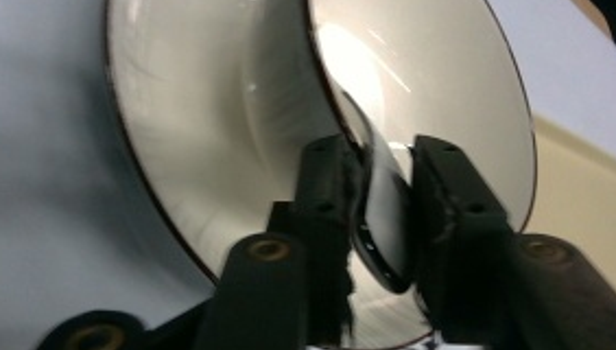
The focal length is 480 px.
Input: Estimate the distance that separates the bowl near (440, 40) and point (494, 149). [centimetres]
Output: 4.7 centimetres
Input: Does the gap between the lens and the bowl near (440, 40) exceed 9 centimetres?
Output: Yes
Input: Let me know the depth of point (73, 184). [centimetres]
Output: 13.4 centimetres
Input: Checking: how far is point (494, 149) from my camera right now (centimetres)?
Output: 17.7 centimetres
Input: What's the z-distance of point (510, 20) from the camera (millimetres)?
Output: 389 millimetres
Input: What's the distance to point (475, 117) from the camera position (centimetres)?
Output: 18.3 centimetres
